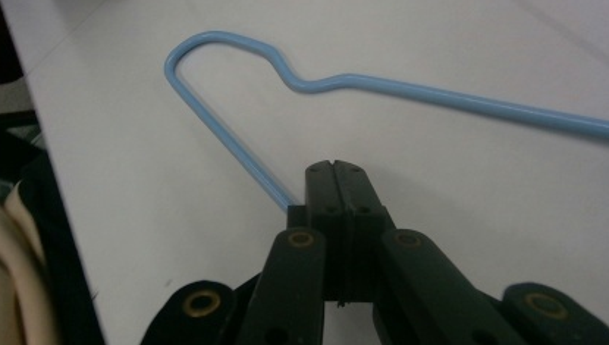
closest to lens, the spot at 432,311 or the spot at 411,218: The spot at 432,311.
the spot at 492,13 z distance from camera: 11 centimetres.
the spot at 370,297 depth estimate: 8 centimetres.
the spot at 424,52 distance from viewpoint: 11 centimetres.
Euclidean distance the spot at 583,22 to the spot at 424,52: 5 centimetres.
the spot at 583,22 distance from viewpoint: 10 centimetres.
